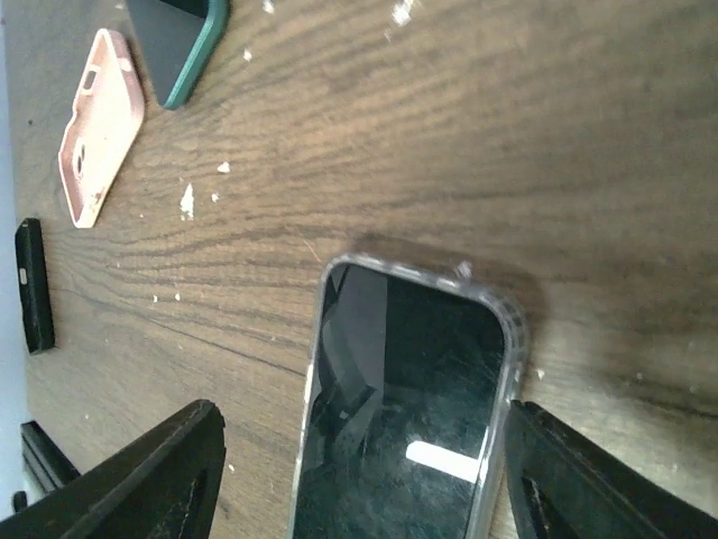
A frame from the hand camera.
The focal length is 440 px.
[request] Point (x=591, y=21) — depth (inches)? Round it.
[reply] The estimated depth of point (x=591, y=21) from the camera is 4 inches.
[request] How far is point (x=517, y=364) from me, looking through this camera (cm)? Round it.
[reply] Point (x=517, y=364) lies at roughly 11 centimeters from the camera.
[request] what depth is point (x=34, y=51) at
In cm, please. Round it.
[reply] Seen from the camera, point (x=34, y=51) lies at a depth of 47 centimeters.
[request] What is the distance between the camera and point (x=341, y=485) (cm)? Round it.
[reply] The distance between the lens and point (x=341, y=485) is 16 centimeters.
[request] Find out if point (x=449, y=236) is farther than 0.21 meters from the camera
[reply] no
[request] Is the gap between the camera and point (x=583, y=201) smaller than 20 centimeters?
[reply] yes
